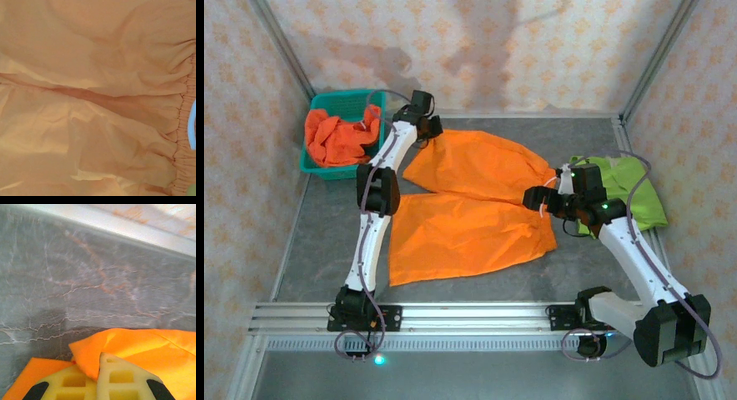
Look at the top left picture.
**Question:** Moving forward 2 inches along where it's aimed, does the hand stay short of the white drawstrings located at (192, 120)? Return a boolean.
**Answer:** True

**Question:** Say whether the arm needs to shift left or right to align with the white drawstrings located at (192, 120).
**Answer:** right

